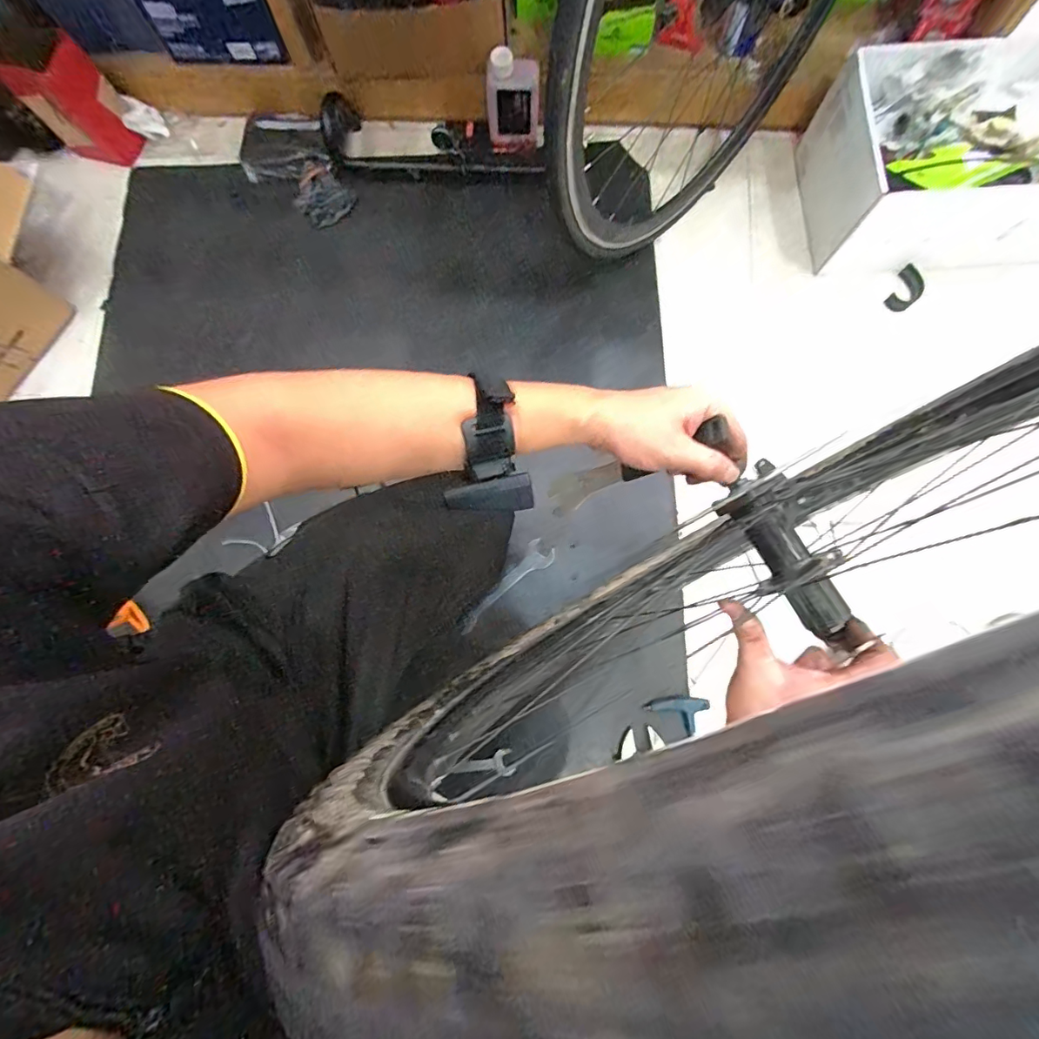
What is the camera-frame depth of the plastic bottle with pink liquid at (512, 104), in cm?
91.4
